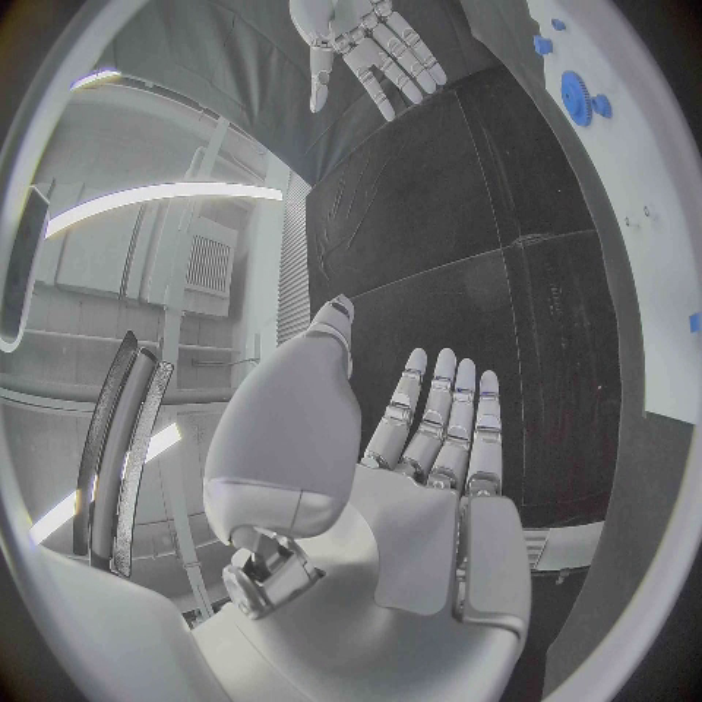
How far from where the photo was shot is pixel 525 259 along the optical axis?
47.3 centimetres

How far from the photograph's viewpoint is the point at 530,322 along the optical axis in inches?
18.61

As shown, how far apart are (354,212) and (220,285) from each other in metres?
1.620

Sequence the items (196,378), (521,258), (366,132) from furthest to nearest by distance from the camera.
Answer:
1. (196,378)
2. (366,132)
3. (521,258)

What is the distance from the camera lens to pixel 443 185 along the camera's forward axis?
638 mm

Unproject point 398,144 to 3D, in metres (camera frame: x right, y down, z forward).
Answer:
(0.218, -0.831, 0.761)

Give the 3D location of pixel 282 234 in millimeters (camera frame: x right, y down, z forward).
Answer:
(-602, -800, 1492)

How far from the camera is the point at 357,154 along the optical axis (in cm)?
93.8

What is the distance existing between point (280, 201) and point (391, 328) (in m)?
1.633

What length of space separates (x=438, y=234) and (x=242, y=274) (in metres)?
2.047

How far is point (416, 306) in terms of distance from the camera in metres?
0.723

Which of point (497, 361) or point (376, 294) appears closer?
point (497, 361)

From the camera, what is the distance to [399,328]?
2.510ft

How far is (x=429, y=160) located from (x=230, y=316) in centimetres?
215.7

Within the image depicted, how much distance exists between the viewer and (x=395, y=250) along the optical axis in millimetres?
786

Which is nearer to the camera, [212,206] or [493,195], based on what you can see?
[493,195]

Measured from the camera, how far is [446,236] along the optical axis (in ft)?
2.111

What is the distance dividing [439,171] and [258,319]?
5.345 feet

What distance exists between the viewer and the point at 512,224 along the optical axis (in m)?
0.490

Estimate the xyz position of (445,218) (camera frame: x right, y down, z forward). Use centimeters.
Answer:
(34.6, -41.1, 64.3)

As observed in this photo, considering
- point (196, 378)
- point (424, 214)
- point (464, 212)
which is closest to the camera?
point (464, 212)

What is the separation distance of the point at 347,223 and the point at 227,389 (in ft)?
5.073

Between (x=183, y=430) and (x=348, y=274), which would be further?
(x=183, y=430)
